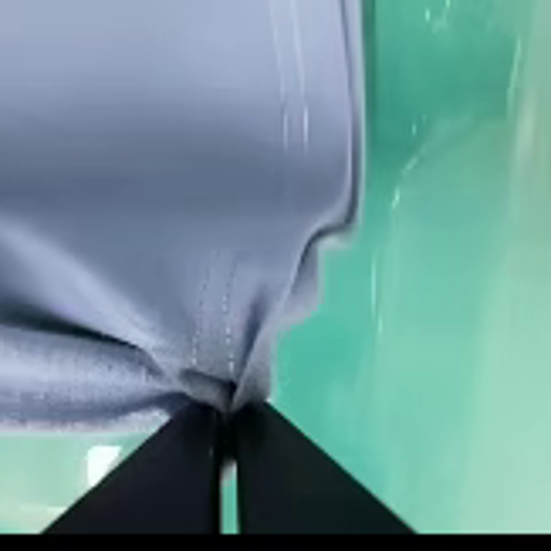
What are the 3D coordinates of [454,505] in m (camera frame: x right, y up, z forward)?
(0.069, -0.089, 0.307)

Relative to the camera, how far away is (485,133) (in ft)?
0.79

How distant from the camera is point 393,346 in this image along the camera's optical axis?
0.907ft

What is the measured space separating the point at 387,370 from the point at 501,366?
3.8 centimetres

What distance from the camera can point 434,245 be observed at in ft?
0.85

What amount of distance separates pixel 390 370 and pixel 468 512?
0.07 m

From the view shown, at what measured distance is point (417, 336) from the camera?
0.27 metres

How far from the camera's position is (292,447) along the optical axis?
0.13 metres

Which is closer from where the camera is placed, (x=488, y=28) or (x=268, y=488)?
(x=268, y=488)

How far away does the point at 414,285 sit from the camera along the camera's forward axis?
26.5 cm

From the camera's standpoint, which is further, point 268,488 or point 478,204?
point 478,204

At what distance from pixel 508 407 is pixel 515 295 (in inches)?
1.77

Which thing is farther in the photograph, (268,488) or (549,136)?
(549,136)

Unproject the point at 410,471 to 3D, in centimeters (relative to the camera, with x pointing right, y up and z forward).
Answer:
(5.1, -7.5, 30.1)

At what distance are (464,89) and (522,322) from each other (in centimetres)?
8.2

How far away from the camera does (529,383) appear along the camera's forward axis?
0.28m

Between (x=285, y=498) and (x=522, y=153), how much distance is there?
16.2 cm

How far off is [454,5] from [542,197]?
0.07 meters

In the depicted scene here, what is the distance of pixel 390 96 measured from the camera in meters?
0.24

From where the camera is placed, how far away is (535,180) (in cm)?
24.7

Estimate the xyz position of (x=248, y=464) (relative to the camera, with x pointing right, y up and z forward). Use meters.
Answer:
(-0.005, -0.034, 0.137)
